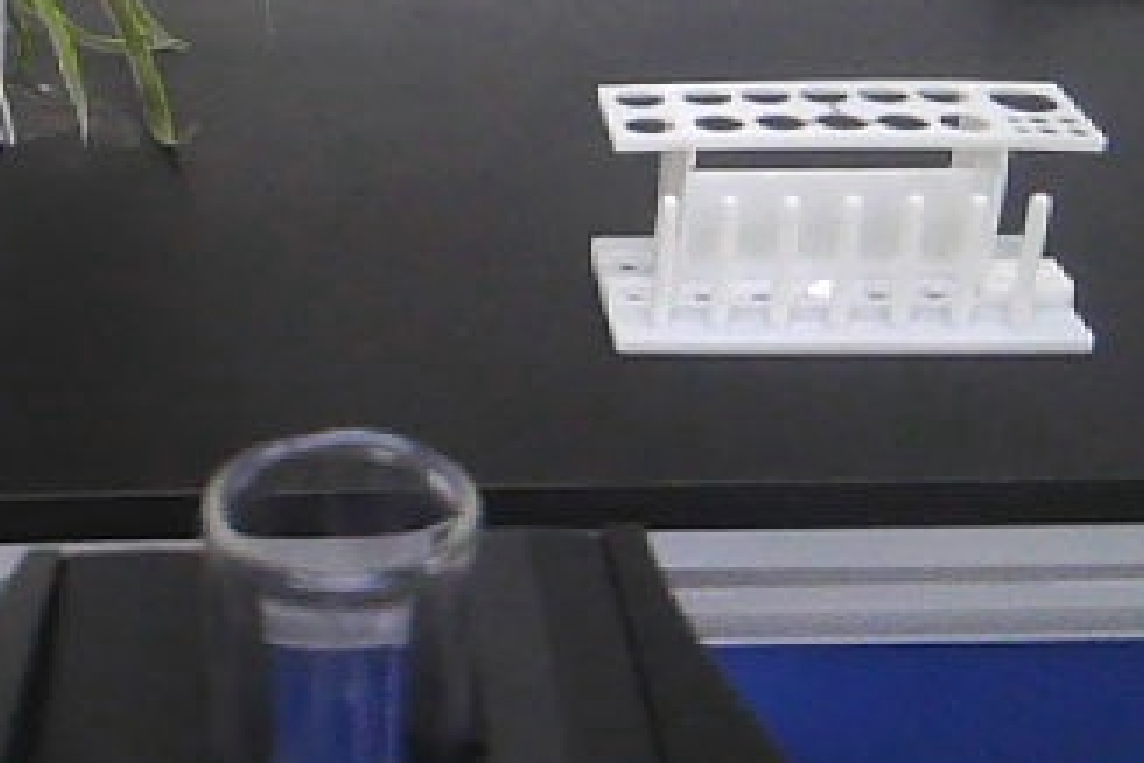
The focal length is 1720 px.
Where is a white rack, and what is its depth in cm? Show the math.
Location: (834, 253)
Edge pixels: (848, 82), (848, 351)
Size in the image = 351 - 82 = 269 px
Real size ~ 12.8 cm
Distance = focal length * real size / size in the image = 1720 * 12.8 / 269 = 81.8 cm
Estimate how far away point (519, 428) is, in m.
0.736
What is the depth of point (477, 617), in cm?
10.0
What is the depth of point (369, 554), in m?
0.102
